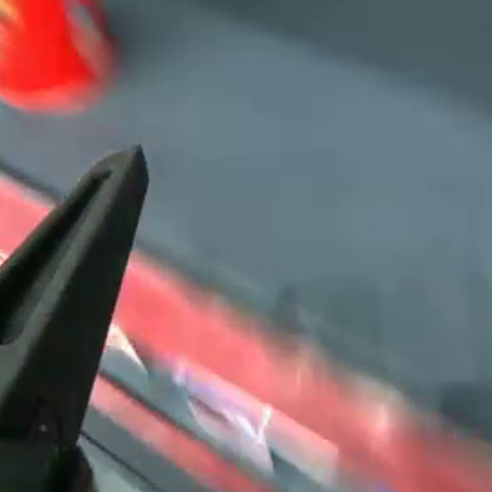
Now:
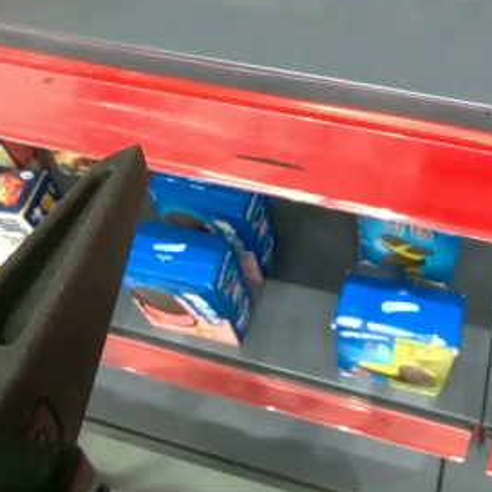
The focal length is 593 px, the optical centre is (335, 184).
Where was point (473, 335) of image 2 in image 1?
out of view
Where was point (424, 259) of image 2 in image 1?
hidden
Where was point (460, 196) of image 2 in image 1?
out of view
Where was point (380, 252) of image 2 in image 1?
hidden
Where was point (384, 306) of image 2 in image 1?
out of view
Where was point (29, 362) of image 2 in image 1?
on the gripper
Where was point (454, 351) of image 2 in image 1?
out of view
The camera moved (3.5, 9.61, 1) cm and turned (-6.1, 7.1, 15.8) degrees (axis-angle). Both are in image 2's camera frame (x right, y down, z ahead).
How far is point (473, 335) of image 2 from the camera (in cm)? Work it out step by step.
In image 1: out of view, so can't triangulate
Estimated depth ~ 55.4 cm
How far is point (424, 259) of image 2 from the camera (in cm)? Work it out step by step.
In image 1: hidden, so can't triangulate
Estimated depth ~ 56.3 cm
